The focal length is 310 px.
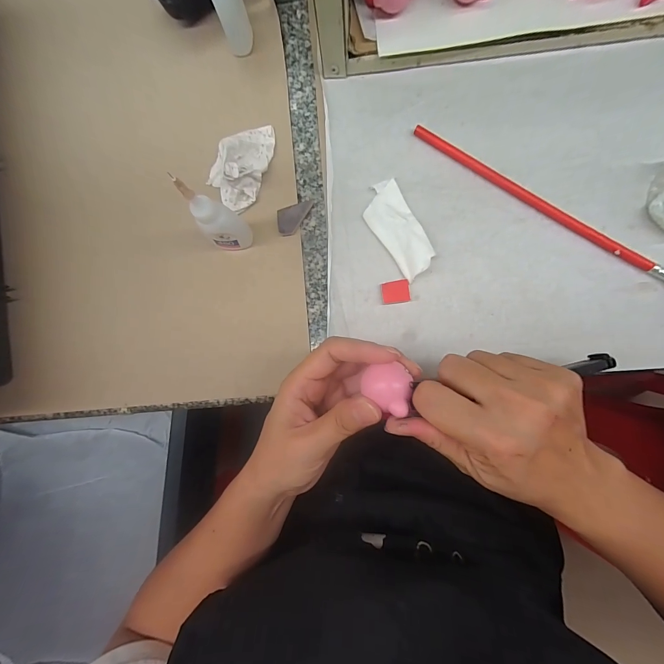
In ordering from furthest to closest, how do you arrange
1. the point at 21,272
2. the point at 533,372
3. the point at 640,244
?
1. the point at 21,272
2. the point at 640,244
3. the point at 533,372

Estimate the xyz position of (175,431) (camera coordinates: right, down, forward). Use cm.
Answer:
(-19.8, 12.6, 39.6)

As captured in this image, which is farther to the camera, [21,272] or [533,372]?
[21,272]

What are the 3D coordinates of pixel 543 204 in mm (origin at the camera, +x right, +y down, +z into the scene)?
(170, -103, 253)

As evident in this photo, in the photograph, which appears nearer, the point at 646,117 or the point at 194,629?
the point at 194,629

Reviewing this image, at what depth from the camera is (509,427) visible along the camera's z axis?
0.475 ft

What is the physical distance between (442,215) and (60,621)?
842mm

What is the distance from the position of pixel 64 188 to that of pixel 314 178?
0.824ft

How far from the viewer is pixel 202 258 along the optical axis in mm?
430

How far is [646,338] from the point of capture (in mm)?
241

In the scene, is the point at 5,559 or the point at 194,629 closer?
the point at 194,629

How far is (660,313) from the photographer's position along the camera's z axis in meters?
0.242

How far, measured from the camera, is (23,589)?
0.520 m

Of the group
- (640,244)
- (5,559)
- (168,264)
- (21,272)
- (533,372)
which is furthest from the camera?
(5,559)

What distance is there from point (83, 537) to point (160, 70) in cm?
70.9

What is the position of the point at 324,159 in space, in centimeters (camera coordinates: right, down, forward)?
(-0.6, -15.0, 27.2)

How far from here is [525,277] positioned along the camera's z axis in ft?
0.829

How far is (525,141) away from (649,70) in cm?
11.1

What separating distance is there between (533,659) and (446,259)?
252 millimetres

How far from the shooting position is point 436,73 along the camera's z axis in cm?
27.0

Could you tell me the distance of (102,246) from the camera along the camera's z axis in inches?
12.89

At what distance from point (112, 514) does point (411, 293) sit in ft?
2.038

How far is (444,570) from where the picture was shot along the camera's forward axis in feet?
0.744
